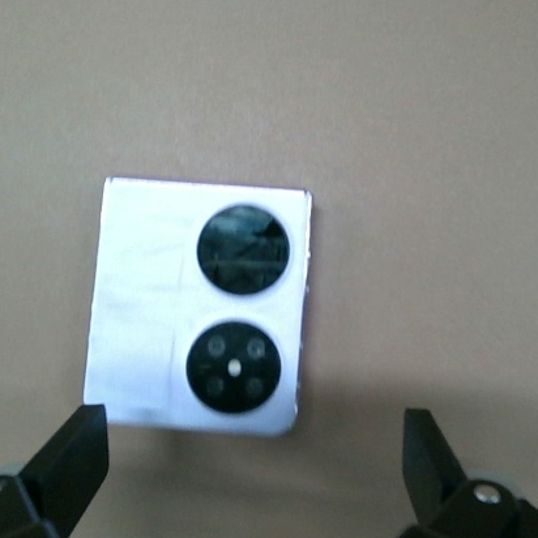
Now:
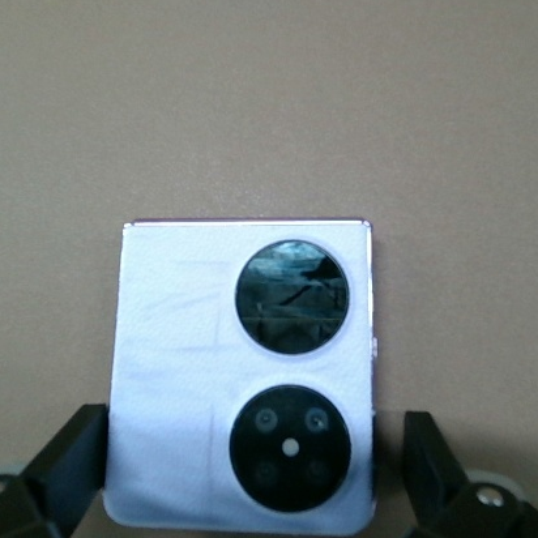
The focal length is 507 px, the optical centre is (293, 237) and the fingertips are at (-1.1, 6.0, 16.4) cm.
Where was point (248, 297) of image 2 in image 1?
[208, 248]
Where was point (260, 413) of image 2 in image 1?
[212, 340]
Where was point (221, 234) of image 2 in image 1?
[188, 196]
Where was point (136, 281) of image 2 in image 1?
[114, 229]
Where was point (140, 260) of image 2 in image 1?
[118, 213]
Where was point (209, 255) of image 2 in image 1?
[177, 212]
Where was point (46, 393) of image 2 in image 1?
[34, 318]
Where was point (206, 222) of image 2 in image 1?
[175, 184]
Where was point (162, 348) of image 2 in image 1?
[135, 285]
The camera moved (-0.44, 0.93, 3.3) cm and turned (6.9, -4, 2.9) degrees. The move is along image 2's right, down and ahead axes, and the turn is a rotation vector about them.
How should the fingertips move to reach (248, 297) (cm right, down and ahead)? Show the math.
Same point in image 1: (208, 248)
Lens distortion: small
Corrected for the turn = (208, 248) rotated by (-6.9, 4, -2.9) degrees = (246, 313)
Disparity in y = 313 - 297 = 16 px
Pixels from centre = 313 - 237 = 76 px
Depth = (focal length * move down - pixels from centre * move ahead) / disparity = (507 * 0.93 - 76 * 3.3) / 16 = (471.51 - 250.8) / 16 = 220.71 / 16 = 13.8 cm
Right of the camera = (x - centre x) * depth / focal length = (248 - 293) * 13.8 / 507 = -1.2 cm
Down from the camera = (y - centre y) * depth / focal length = (297 - 237) * 13.8 / 507 = 1.6 cm
From the fingertips = (right, down, depth) - fingertips = (-1.2, 1.6, 13.8) - (-1.1, 6.0, 16.4) = (-0.1, -4.4, -2.6) cm
Is that point where the fingertips would close? no
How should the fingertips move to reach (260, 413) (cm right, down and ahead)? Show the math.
Same point in image 1: (212, 340)
Lens distortion: small
Corrected for the turn = (212, 340) rotated by (-6.9, 4, -2.9) degrees = (253, 408)
Disparity in x = 253 - 260 = -7 px, too small to triangulate
Depth by eye: about 13.6 cm
Right of the camera = (x - centre x) * depth / focal length = (260 - 293) * 13.6 / 507 = -0.9 cm
Down from the camera = (y - centre y) * depth / focal length = (413 - 237) * 13.6 / 507 = 4.7 cm
From the fingertips = (right, down, depth) - fingertips = (-0.9, 4.7, 13.6) - (-1.1, 6.0, 16.4) = (0.2, -1.3, -2.8) cm
Is that point where the fingertips would close? maybe
